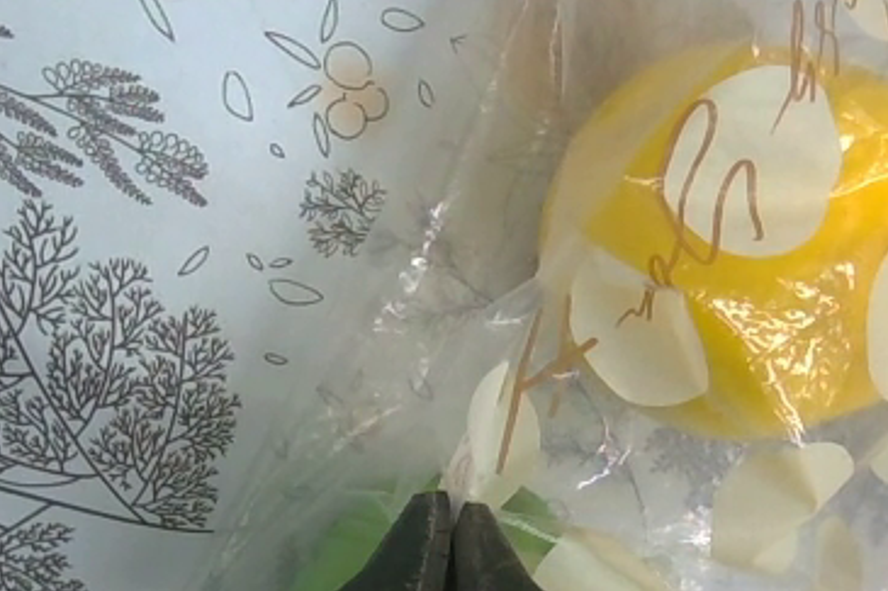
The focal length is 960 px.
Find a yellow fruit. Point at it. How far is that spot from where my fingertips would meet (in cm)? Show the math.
Where the fingertips would meet: pixel (451, 520), depth ≈ 14.9 cm
Yellow fruit: pixel (772, 239), depth ≈ 13.7 cm
Forward = object depth − fingertip depth = 13.7 − 14.9 = -1.2 cm
Right of the fingertips ≈ 4.6 cm
Down from the fingertips ≈ -4.2 cm
Straight-line distance = √(forward² + right² + down²) = √((-1.2)² + 4.6² + (-4.2)²) = 6.3 cm
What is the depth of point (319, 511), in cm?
20.7
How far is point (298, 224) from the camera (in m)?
0.188
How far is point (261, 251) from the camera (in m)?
0.187
